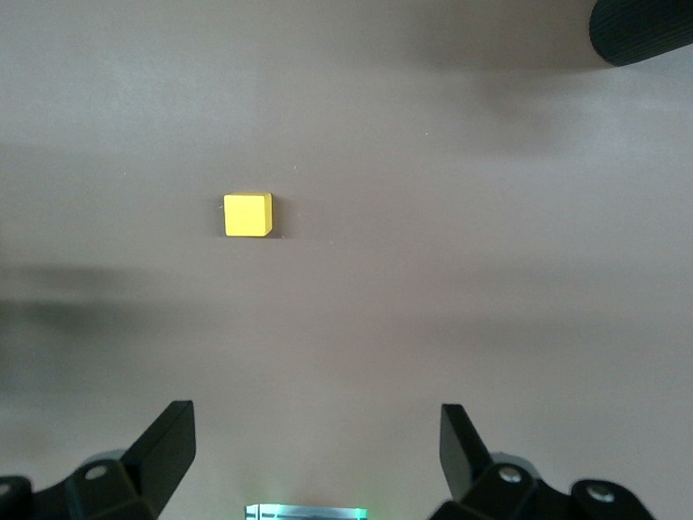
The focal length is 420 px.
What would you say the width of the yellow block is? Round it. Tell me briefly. Maybe 6 cm.
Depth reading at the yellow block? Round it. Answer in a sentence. It's roughly 51 cm from the lens.
